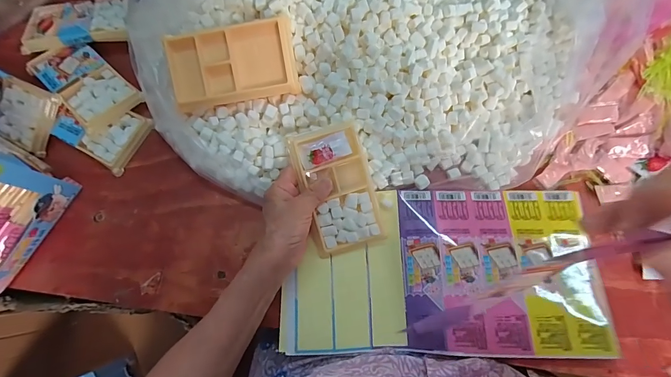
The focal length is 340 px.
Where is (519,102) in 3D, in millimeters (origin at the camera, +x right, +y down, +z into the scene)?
(216, -101, 405)

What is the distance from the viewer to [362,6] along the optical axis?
1.269ft

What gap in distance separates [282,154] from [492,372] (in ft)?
1.017

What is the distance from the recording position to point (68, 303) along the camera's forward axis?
1.352ft

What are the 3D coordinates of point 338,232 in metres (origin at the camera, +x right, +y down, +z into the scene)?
(0.003, 0.050, 0.385)

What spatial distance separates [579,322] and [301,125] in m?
0.352

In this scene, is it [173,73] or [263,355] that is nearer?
[173,73]

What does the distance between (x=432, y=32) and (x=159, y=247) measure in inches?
15.83

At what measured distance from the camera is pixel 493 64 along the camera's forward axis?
1.308 feet

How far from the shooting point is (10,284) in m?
0.381

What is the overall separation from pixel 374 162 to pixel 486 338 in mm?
214

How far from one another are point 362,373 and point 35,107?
1.508 feet

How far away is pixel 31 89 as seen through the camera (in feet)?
1.311

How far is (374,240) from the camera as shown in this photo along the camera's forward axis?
1.290ft

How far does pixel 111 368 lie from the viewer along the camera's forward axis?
0.678m

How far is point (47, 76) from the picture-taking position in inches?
16.39

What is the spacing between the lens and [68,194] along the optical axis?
39.5 centimetres

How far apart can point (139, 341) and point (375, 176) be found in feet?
2.121

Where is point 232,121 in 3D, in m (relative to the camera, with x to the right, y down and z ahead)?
(-0.116, -0.076, 0.391)
